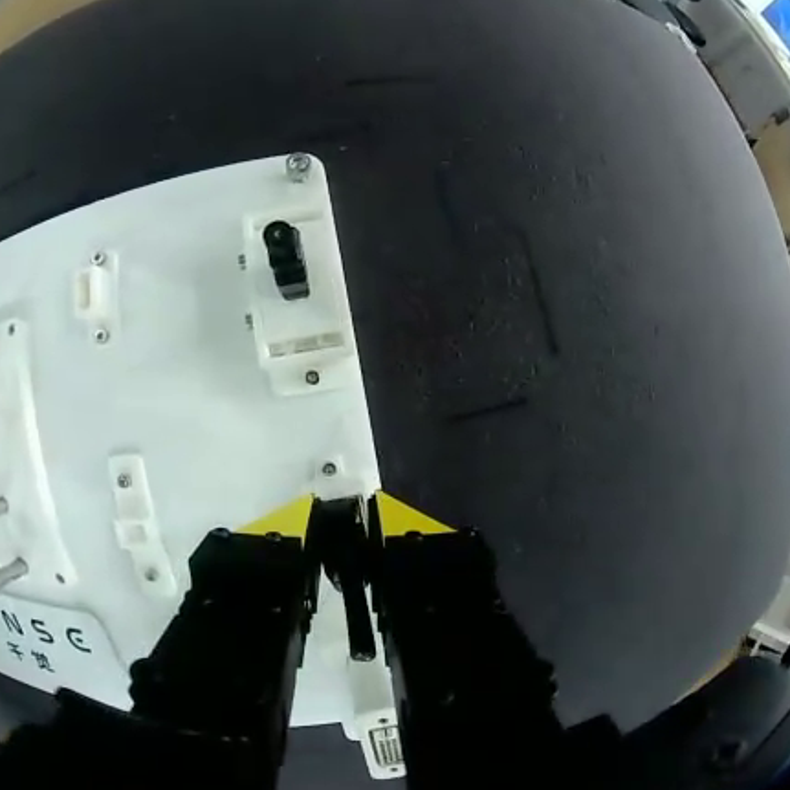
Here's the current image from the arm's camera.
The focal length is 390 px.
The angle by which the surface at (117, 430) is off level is 0°.
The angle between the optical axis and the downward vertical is 10°.
